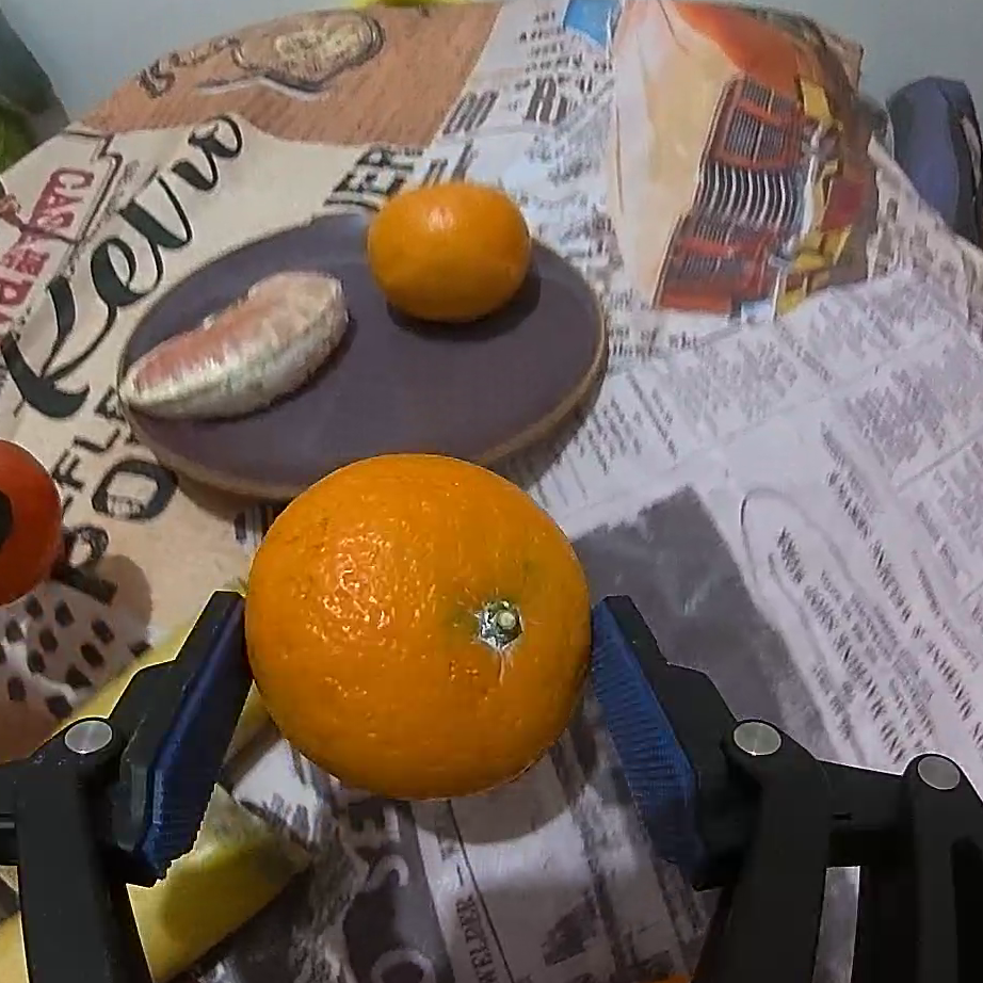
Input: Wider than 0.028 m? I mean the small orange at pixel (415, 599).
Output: yes
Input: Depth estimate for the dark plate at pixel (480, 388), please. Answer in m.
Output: 0.238 m
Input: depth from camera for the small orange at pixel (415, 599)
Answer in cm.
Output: 9.8 cm
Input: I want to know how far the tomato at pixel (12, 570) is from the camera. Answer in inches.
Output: 5.9 in
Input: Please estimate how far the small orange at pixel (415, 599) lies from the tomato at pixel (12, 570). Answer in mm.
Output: 121 mm
